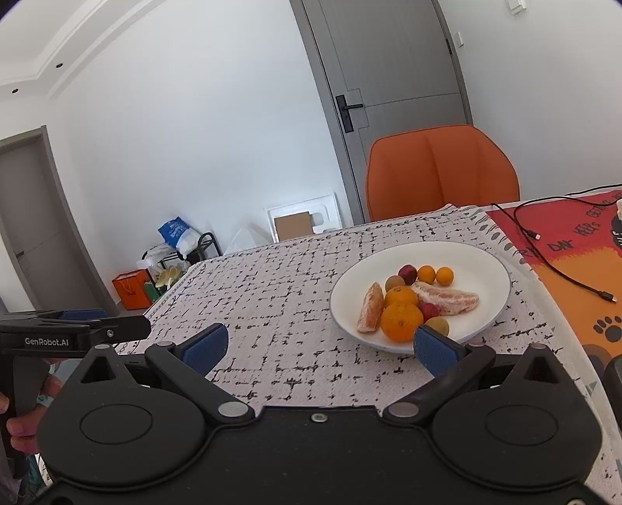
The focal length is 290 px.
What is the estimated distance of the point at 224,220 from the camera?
1.984m

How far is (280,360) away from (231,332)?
0.357ft

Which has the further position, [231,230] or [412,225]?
[231,230]

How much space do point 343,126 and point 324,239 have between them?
1.258 meters

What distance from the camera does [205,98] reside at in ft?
5.298

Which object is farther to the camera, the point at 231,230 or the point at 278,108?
the point at 231,230

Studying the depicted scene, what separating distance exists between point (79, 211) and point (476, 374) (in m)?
3.035

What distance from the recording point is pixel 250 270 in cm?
56.0

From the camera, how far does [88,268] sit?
2074mm

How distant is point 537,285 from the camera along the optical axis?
0.268m

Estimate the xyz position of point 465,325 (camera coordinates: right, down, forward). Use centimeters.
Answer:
(15.0, 7.1, 26.7)

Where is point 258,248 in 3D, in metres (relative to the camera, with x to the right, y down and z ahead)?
(-0.140, -0.019, 0.661)

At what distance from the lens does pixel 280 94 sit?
156.6 cm

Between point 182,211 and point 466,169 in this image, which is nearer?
point 466,169

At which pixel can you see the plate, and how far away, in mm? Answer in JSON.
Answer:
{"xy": [486, 272], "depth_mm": 302}

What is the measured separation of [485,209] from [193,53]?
198.1 cm

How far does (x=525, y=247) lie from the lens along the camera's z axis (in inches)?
14.47

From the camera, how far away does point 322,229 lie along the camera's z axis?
6.174ft
